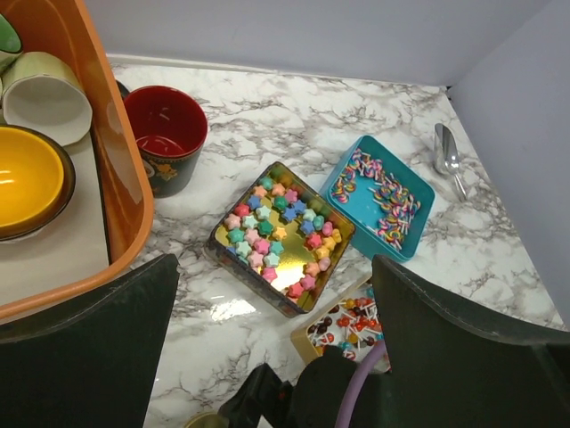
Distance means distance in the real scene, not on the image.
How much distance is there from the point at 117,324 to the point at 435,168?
2.627 feet

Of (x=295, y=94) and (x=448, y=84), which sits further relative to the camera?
(x=448, y=84)

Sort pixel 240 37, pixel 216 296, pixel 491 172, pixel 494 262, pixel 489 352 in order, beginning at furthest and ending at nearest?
pixel 491 172, pixel 494 262, pixel 240 37, pixel 216 296, pixel 489 352

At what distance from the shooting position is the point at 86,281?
26.7 cm

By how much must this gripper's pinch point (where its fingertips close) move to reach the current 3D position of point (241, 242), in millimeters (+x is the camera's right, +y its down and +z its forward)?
(-60, 16, 356)

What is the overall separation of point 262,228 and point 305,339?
16.8cm

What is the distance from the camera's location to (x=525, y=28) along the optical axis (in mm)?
804

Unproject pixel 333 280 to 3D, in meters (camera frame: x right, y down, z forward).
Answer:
(0.074, 0.100, 0.563)

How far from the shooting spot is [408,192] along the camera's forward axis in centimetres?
68.8

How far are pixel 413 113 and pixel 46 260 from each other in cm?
79.0

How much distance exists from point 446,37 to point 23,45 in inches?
30.67

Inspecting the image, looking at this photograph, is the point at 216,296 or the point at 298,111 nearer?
the point at 216,296

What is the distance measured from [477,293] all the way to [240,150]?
539 millimetres

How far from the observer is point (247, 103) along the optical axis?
63.2cm

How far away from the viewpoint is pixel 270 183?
563 mm

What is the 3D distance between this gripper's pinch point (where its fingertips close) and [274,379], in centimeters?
24.8

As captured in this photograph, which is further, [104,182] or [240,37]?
[240,37]

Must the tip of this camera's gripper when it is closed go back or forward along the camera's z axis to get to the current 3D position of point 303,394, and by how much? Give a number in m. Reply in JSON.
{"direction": "forward", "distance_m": 0.087}

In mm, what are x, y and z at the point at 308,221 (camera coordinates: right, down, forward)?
(34, 5, 562)

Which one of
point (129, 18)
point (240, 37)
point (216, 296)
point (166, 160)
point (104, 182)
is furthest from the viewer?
point (240, 37)

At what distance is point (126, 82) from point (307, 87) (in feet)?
1.130

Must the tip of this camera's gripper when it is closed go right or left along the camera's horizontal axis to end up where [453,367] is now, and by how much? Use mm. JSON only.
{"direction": "right", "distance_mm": 42}

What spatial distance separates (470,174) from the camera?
2.743 feet

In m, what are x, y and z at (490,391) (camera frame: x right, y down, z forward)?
(0.036, 0.031, 0.062)

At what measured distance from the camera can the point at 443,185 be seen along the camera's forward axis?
77.8 cm

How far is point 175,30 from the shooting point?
1.805 feet

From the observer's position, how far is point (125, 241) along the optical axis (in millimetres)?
418
